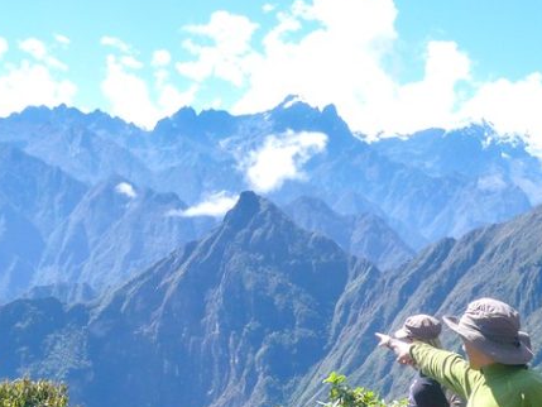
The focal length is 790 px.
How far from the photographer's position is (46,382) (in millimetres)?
43416

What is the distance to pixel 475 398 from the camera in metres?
4.51

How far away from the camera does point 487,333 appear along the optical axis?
4416 millimetres

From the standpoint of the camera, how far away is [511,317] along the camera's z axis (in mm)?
4418
